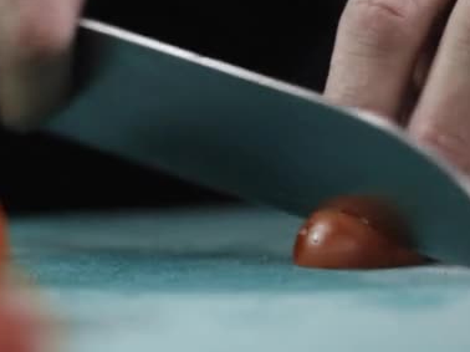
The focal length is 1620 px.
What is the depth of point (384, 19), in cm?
48.2
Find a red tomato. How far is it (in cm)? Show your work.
Pixel: (352, 239)
Edge pixels: (297, 234), (425, 259)
Size in pixels = sqrt((425 - 297)^2 + (259 - 234)^2) = 130 px
Physical size: about 3.8 cm
Depth = focal length * physical size / size in pixels = 1620 * 3.8 / 130 = 47.4 cm
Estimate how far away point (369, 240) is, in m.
0.466
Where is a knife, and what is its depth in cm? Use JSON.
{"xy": [272, 146], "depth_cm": 48.4}
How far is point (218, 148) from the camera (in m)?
0.506
